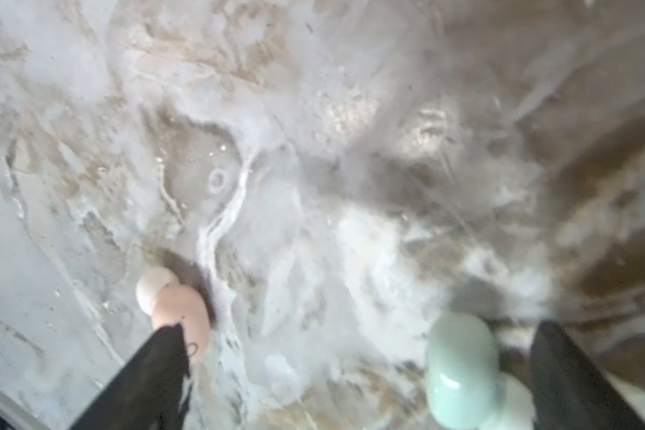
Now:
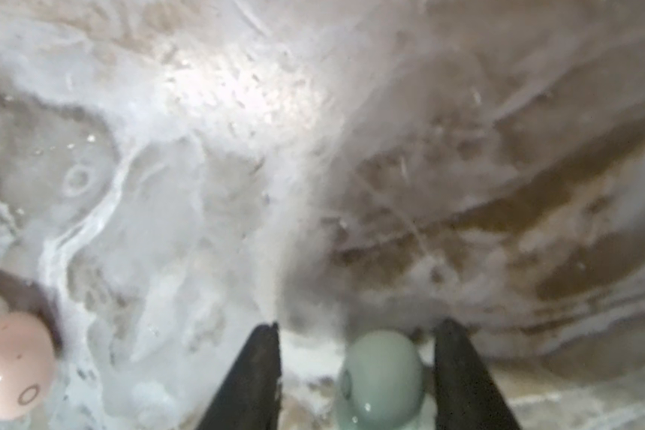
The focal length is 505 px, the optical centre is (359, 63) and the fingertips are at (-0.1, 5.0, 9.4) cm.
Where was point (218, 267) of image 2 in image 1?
[316, 254]
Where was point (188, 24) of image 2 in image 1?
[277, 56]
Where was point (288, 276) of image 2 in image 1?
[368, 264]
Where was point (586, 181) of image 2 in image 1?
[607, 175]
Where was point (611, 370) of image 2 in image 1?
out of view
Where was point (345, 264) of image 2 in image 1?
[411, 254]
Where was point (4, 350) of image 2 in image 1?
[173, 311]
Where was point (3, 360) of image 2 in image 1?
[173, 318]
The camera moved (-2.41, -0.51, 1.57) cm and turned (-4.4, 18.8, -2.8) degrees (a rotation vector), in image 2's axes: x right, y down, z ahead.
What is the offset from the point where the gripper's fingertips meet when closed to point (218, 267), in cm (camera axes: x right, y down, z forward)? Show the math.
Same point in image 1: (316, 254)
Lens distortion: small
Without the rotation = (316, 254) rotated by (4.4, -18.8, 2.8) degrees = (132, 219)
Disparity in x = 132 - 218 = -86 px
Pixels from centre = 132 - 359 = -227 px
Depth = (focal length * move right - pixels from centre * move ahead) / disparity = (505 * (-2.41) - (-227) * 1.57) / (-86) = (-1217.05 - (-356.39)) / (-86) = -860.66 / (-86) = 10.0 cm
Right of the camera ≈ -2.8 cm
Down from the camera ≈ 3.8 cm
From the fingertips = (right, down, depth) - fingertips = (-2.8, 3.8, 10.0) - (-0.1, 5.0, 9.4) = (-2.7, -1.2, 0.6) cm
Would the fingertips close on that exact spot? maybe
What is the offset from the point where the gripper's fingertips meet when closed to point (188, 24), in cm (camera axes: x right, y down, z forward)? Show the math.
Same point in image 1: (277, 56)
Lens distortion: small
Without the rotation = (277, 56) rotated by (4.4, -18.8, 2.8) degrees = (91, 5)
Disparity in x = 91 - 188 = -97 px
Pixels from centre = 91 - 359 = -268 px
Depth = (focal length * move right - pixels from centre * move ahead) / disparity = (505 * (-2.41) - (-268) * 1.57) / (-97) = (-1217.05 - (-420.76)) / (-97) = -796.29 / (-97) = 8.2 cm
Right of the camera = (x - centre x) * depth / focal length = (188 - 359) * 8.2 / 505 = -2.8 cm
Down from the camera = (y - centre y) * depth / focal length = (24 - 63) * 8.2 / 505 = -0.6 cm
From the fingertips = (right, down, depth) - fingertips = (-2.8, -0.6, 8.2) - (-0.1, 5.0, 9.4) = (-2.7, -5.6, -1.2) cm
Would the fingertips close on that exact spot? no
